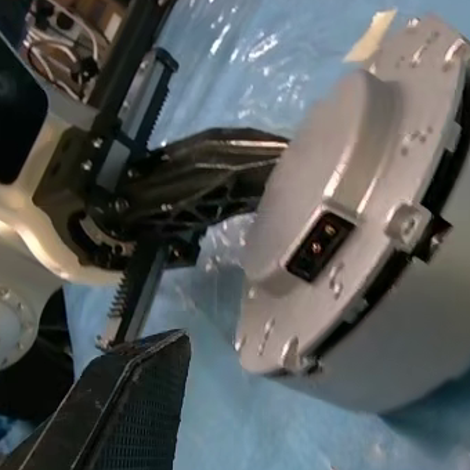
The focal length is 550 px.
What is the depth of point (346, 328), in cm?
10.4
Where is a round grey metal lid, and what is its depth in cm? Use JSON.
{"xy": [360, 161], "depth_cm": 10.4}
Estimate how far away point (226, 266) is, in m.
0.259
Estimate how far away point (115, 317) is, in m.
0.208
